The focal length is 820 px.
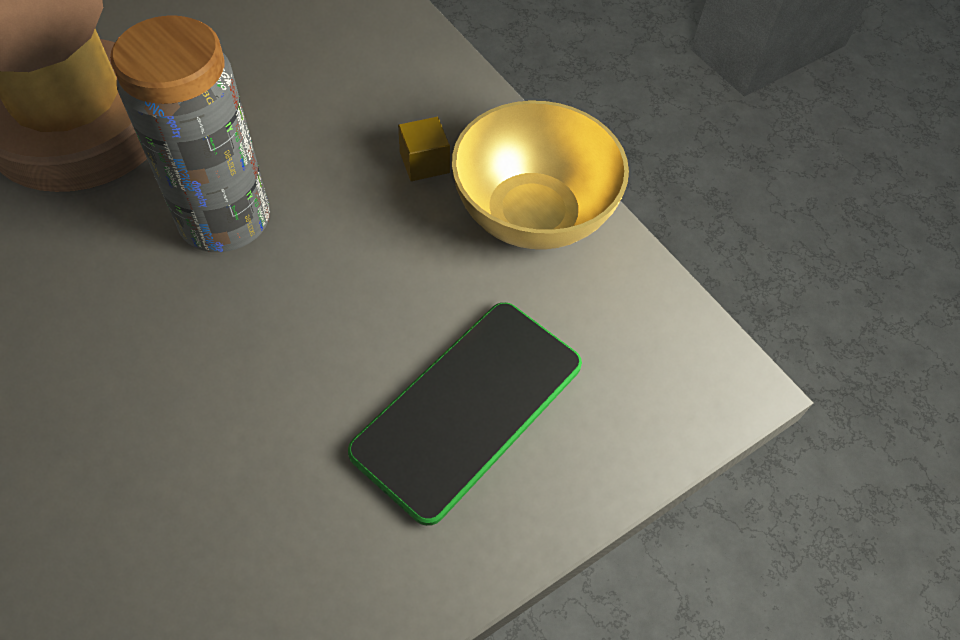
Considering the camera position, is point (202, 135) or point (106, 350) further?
point (106, 350)

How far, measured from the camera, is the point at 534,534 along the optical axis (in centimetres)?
47.1

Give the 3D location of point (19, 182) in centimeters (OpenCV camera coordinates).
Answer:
(-32.6, -9.7, 58.3)

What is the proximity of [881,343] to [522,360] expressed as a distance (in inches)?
47.66

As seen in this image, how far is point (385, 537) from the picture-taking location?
1.530 feet

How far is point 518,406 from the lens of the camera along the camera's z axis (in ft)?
1.653

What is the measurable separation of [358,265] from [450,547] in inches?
8.05

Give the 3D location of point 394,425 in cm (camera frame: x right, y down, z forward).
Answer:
(-5.1, 6.3, 49.4)

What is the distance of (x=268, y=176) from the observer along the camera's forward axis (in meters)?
0.604

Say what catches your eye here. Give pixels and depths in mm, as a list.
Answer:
- bowl (539, 173): 608 mm
- phone (464, 412): 500 mm

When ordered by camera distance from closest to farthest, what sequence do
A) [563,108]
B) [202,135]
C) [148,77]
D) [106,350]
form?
[148,77] < [202,135] < [106,350] < [563,108]

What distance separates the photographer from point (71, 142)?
567 mm

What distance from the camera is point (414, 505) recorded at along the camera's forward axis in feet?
1.537

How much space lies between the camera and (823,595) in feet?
4.131

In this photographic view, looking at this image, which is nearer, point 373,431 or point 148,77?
point 148,77

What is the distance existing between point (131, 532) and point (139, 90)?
0.798 ft

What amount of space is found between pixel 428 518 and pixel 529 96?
1.477 metres

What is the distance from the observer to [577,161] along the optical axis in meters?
0.599
